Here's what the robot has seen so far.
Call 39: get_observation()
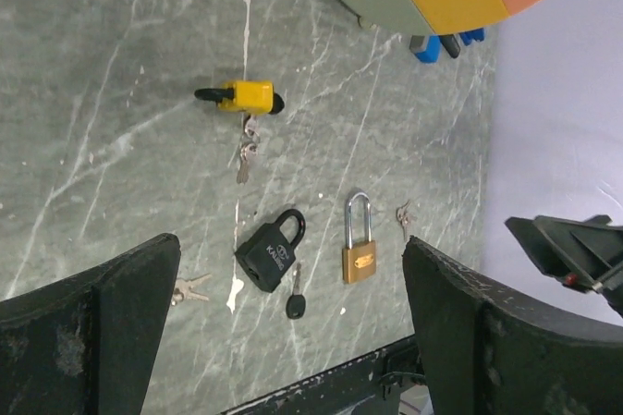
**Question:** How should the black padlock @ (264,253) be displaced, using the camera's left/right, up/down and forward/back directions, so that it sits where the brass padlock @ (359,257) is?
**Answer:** Right 11.1 cm; down 2.3 cm; forward 12.5 cm

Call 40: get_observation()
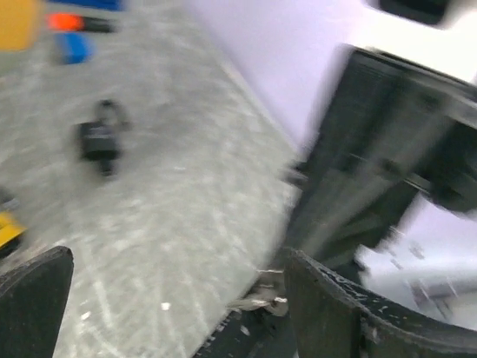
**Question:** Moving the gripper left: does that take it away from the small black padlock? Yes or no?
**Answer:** No

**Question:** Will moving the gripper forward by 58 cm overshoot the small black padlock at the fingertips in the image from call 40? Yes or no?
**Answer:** Yes

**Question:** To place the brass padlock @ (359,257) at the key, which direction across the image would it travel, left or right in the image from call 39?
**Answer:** Left

